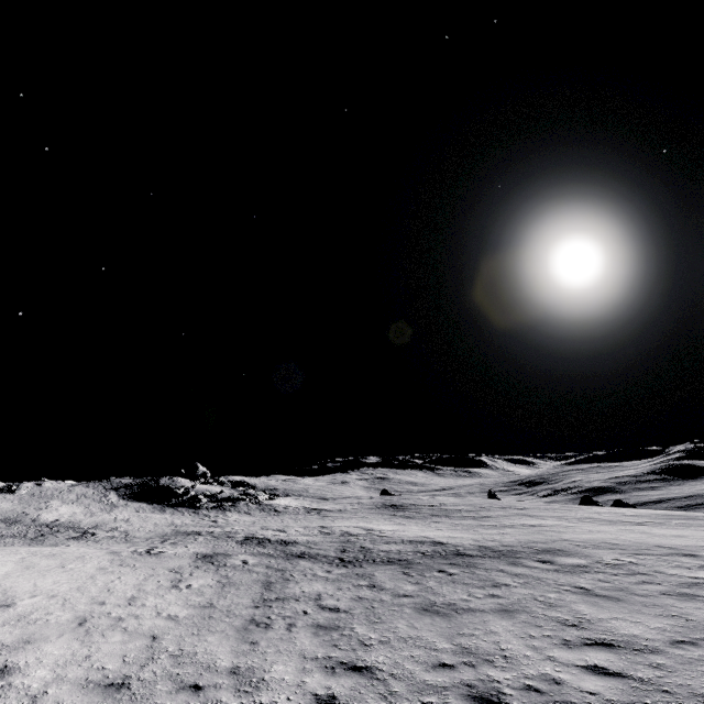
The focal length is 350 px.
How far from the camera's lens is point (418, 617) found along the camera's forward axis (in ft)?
26.6

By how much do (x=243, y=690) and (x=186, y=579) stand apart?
8319 millimetres

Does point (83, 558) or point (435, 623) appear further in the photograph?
point (83, 558)

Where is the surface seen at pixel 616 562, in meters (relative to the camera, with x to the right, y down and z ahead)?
(8.73, 6.95, 11.61)

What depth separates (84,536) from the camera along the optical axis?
2336 centimetres

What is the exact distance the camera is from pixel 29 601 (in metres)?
9.26

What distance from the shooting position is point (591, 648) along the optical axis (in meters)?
6.06

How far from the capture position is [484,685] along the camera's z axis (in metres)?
5.18

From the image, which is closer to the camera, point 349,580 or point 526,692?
point 526,692

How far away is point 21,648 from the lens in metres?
6.90

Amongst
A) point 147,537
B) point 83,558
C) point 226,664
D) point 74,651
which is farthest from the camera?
point 147,537

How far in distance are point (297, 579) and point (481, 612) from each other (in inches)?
259

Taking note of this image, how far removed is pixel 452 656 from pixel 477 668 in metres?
0.59

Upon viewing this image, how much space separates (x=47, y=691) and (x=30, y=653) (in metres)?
1.67

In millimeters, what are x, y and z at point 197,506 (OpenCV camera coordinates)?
(-16945, 16945, 38594)

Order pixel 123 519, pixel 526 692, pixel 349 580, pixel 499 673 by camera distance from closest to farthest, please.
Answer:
pixel 526 692, pixel 499 673, pixel 349 580, pixel 123 519

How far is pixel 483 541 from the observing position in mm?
17250

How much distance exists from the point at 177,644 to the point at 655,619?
9.75 meters

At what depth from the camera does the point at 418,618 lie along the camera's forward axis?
8.03 meters

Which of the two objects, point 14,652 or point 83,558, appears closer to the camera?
point 14,652

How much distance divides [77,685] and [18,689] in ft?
2.75

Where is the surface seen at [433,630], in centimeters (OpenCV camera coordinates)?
(171, 581, 733)

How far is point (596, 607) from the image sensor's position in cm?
789
